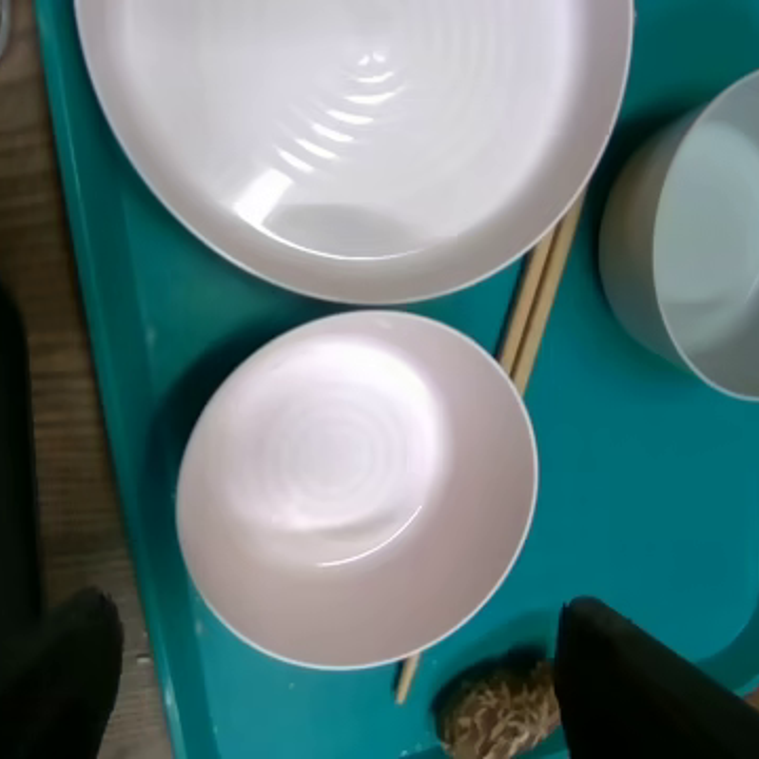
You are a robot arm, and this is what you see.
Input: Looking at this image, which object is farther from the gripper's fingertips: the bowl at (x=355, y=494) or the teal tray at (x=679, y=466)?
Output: The teal tray
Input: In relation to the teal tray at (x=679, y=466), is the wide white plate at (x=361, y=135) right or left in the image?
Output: Left
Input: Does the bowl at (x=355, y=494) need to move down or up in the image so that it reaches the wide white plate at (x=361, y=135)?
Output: Up
